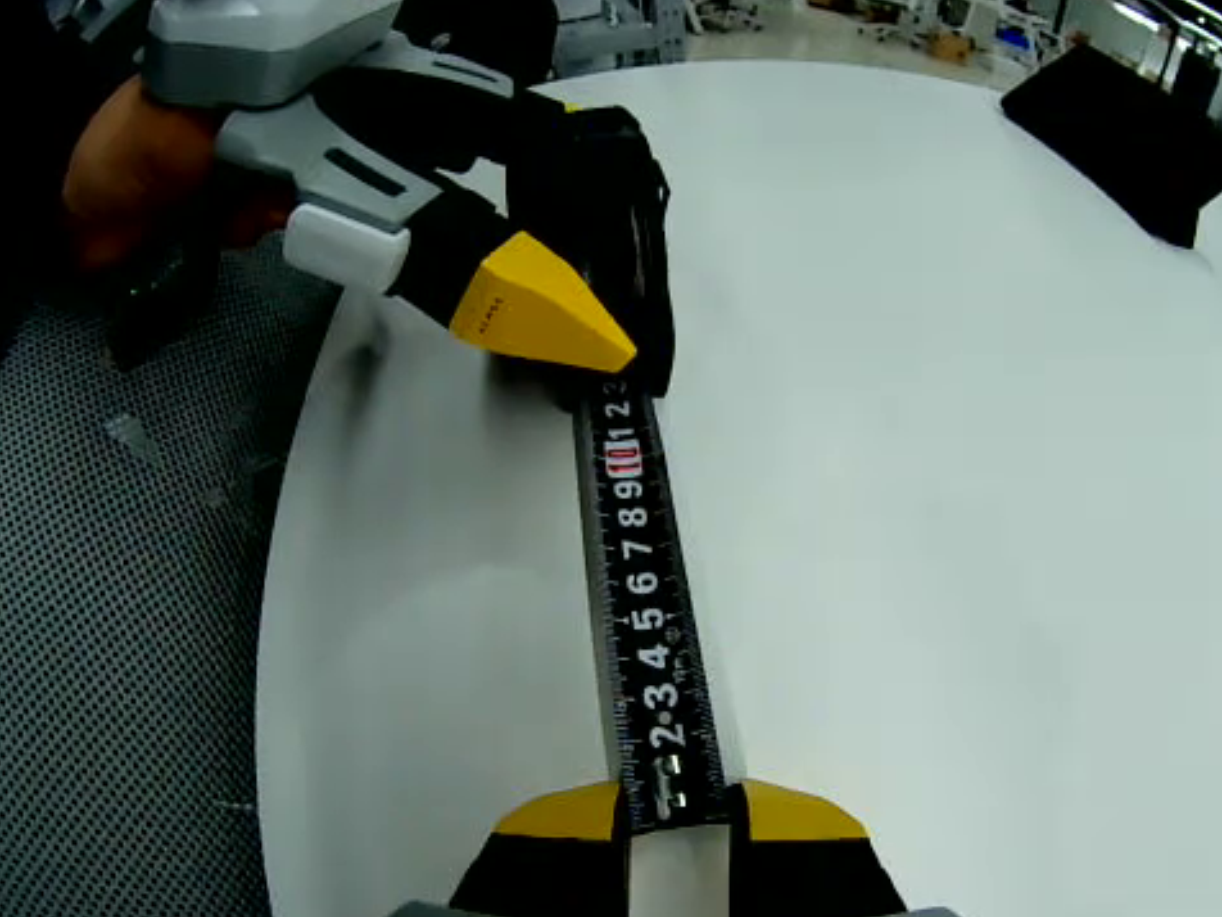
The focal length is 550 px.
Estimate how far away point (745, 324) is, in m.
0.190
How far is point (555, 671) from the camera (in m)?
0.137
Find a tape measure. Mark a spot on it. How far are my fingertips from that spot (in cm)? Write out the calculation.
Where the fingertips would meet: pixel (696, 759), depth ≈ 12.5 cm
Tape measure: pixel (650, 658), depth ≈ 12.3 cm
Forward = object depth − fingertip depth = 12.3 − 12.5 = -0.2 cm
Right of the fingertips ≈ -1.1 cm
Down from the fingertips ≈ -2.8 cm
Total distance = √(forward² + right² + down²) = √((-0.2)² + (-1.1)² + (-2.8)²) = 3.0 cm
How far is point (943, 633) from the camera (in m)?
0.138
